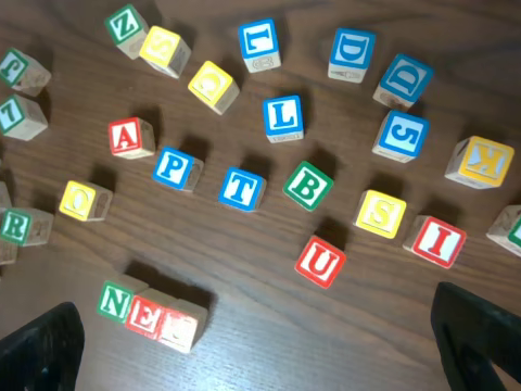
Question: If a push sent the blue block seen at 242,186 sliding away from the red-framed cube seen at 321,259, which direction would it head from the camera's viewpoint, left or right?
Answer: left

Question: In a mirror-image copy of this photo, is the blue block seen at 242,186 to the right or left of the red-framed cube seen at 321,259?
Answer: right

